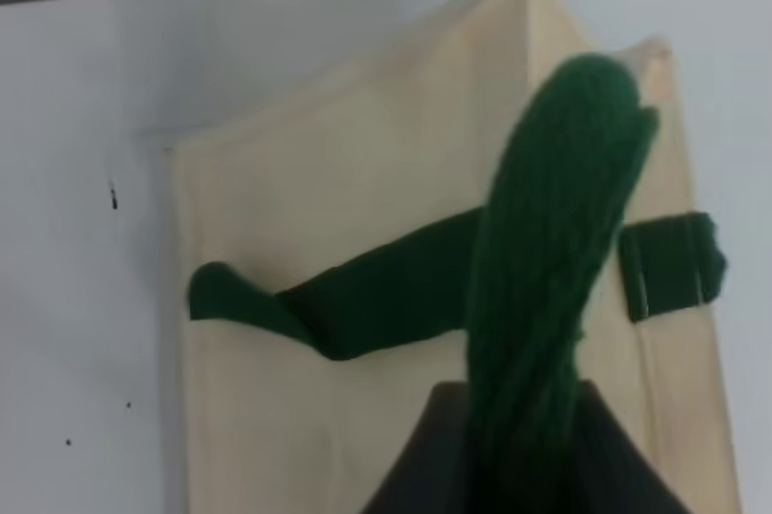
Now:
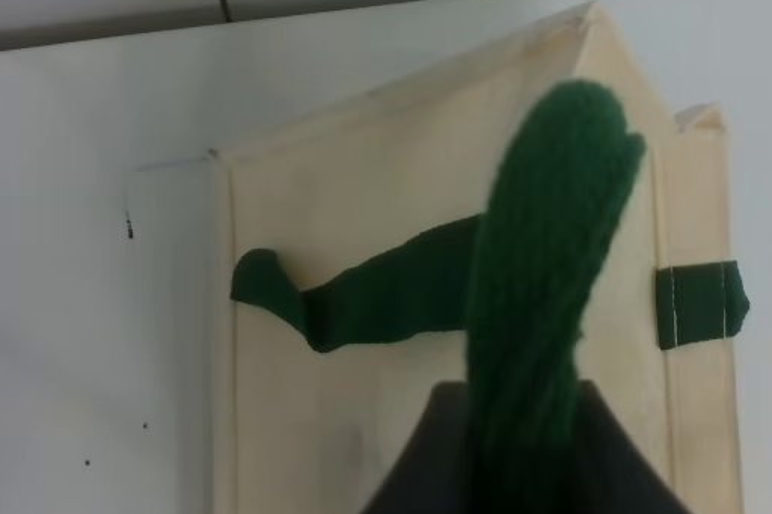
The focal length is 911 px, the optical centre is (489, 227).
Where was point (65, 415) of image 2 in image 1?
[47, 391]
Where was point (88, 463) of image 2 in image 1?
[69, 443]
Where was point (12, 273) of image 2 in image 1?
out of view
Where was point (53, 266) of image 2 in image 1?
[35, 235]
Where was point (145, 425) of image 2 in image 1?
[131, 403]
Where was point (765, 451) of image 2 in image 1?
out of view
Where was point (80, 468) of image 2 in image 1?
[63, 446]
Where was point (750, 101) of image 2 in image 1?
[769, 75]
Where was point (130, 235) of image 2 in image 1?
[116, 205]
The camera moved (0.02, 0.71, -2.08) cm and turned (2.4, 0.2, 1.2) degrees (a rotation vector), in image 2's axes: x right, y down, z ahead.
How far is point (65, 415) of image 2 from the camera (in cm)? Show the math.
In image 1: (47, 391)
Lens distortion: small
Corrected for the turn = (47, 391) rotated by (-2.4, -0.2, -1.2) degrees = (43, 440)
Shift in y = 440 - 415 = 25 px
Pixels from centre = 440 - 227 = 213 px
Depth = (focal length * move down - pixels from centre * move ahead) / shift = (911 * 0.71 - 213 * (-2.08)) / 25 = (646.81 - (-443.04)) / 25 = 1089.85 / 25 = 43.6 cm
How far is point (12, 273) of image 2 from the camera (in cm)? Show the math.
In image 1: out of view, so can't triangulate
Depth ~ 43.9 cm
